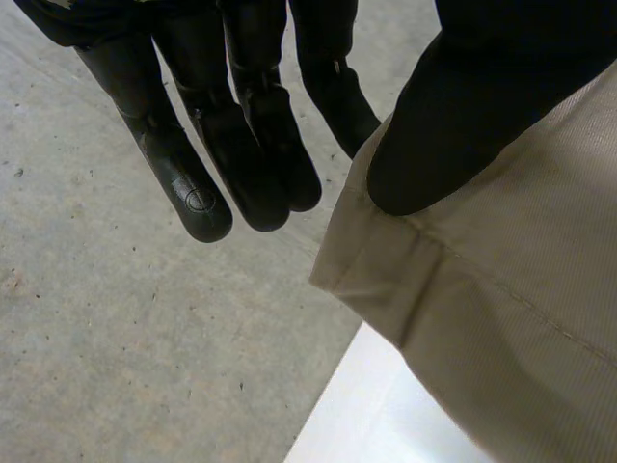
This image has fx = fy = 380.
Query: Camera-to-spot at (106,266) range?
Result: 48.4 centimeters
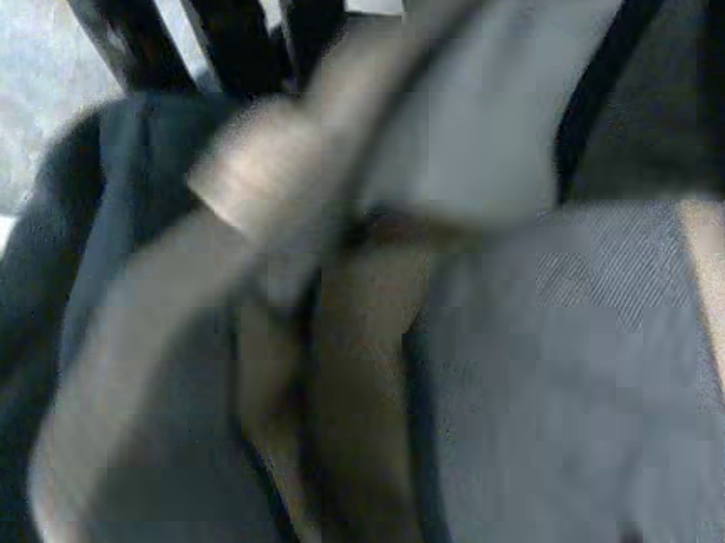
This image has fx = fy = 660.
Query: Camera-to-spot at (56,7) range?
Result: 49.2 centimeters
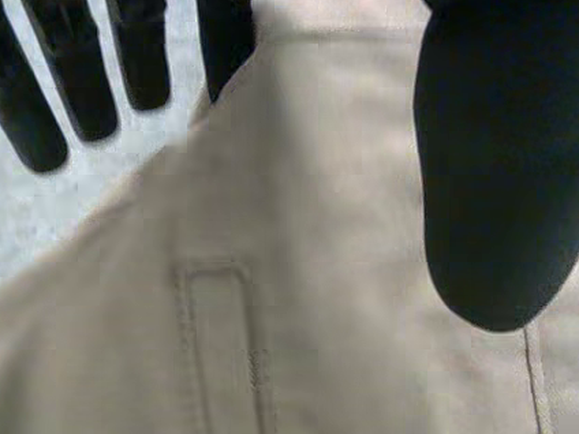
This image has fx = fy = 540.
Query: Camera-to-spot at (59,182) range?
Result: 62.1 centimeters
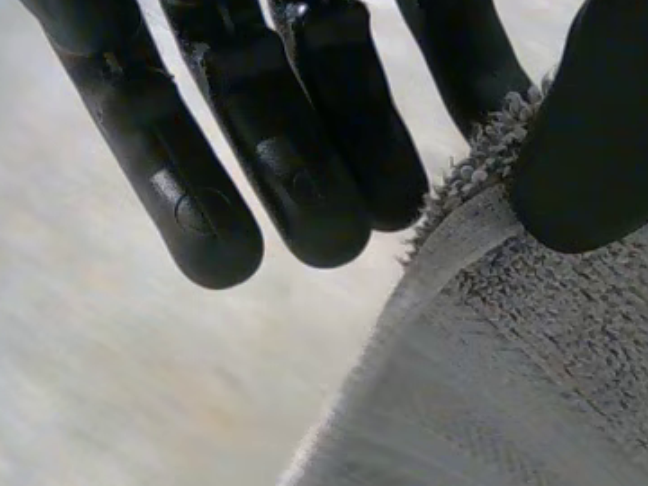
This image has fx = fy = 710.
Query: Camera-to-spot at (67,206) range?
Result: 83.2 centimeters
